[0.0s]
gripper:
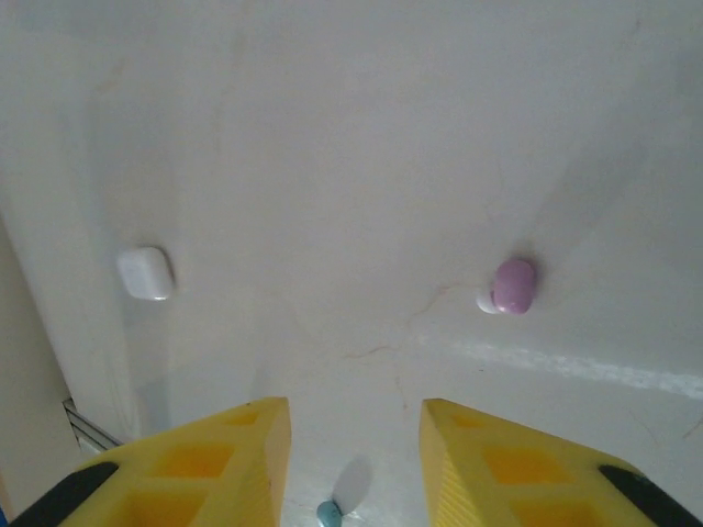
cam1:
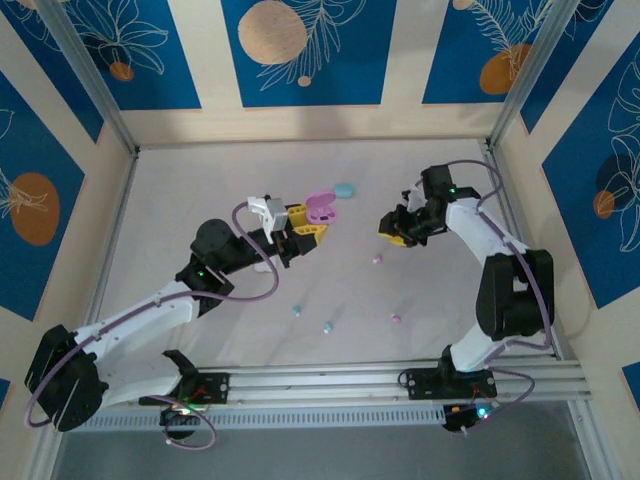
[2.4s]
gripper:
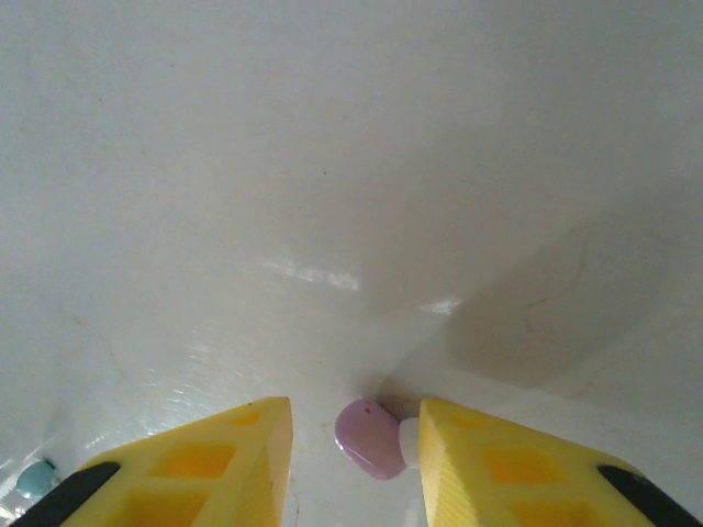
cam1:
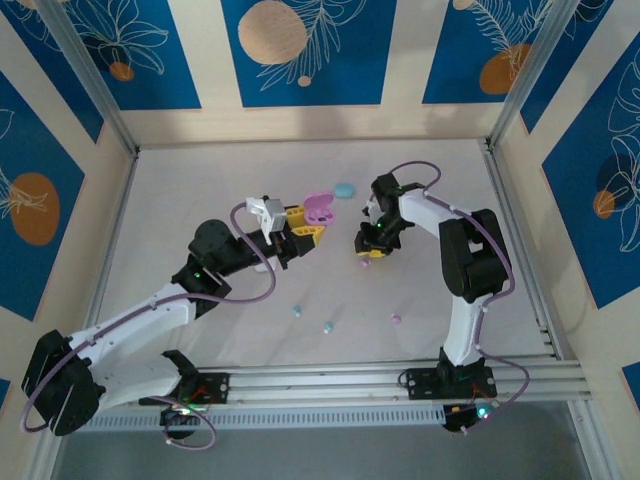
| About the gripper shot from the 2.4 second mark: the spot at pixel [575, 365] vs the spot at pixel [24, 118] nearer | spot at pixel [575, 365] |
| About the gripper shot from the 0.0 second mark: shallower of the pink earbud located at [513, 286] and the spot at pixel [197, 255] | pink earbud located at [513, 286] |
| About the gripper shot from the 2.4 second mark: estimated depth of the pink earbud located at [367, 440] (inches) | 4.2 |
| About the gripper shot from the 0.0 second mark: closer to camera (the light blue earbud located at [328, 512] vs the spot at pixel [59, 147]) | light blue earbud located at [328, 512] |
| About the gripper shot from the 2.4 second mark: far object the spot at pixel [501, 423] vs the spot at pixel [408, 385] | spot at pixel [408, 385] |
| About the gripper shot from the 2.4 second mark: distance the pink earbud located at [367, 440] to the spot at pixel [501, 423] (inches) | 1.6 |
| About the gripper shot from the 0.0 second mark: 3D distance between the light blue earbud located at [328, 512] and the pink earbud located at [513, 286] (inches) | 9.1 |
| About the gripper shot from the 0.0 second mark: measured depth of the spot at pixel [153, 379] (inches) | 17.7 |
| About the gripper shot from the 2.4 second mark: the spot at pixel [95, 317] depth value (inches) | 5.9 |
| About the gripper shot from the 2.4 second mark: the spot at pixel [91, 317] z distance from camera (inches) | 5.9 |
